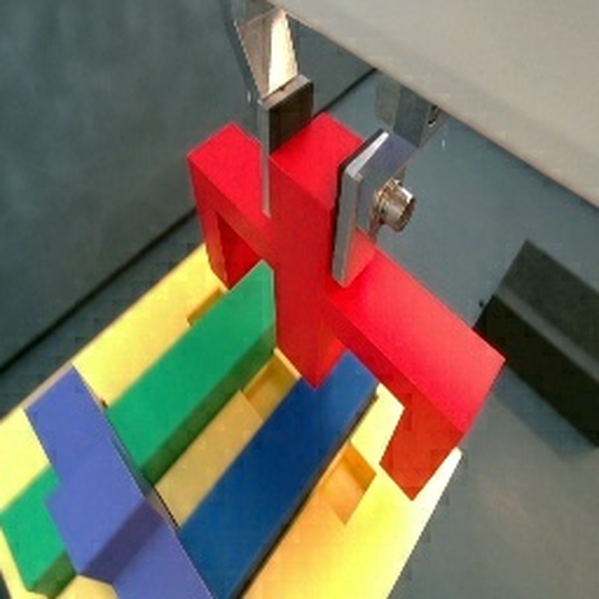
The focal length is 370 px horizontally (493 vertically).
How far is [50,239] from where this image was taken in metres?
0.32

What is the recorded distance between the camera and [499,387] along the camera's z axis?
323mm

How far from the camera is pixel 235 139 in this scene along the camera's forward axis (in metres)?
0.19

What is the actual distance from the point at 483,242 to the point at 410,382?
32.6 cm

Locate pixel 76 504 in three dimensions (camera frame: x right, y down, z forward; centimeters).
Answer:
(-8.9, 6.3, 15.0)

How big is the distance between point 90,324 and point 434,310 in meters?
0.31

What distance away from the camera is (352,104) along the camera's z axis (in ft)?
1.66

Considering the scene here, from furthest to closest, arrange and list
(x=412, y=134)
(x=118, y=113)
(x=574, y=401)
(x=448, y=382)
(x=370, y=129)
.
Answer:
(x=370, y=129), (x=118, y=113), (x=574, y=401), (x=448, y=382), (x=412, y=134)

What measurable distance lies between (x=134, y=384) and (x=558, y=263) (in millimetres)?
371

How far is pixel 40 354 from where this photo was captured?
324 mm

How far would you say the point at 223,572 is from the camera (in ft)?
0.60

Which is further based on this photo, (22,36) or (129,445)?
(22,36)

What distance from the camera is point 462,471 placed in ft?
0.95

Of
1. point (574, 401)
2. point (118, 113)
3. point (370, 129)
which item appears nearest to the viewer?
point (574, 401)

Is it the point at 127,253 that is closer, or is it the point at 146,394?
the point at 146,394

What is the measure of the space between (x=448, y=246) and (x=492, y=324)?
0.09 meters

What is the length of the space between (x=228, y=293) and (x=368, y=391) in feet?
0.35

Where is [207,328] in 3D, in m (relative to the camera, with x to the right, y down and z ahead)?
(-0.057, 0.013, 0.246)

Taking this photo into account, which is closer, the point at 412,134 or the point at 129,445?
the point at 412,134

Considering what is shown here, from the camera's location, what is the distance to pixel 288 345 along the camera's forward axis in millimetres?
202

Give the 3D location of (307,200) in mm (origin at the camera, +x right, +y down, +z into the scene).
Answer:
(5, -27, 128)

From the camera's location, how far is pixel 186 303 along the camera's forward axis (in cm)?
28.7

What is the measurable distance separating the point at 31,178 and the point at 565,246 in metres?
0.54
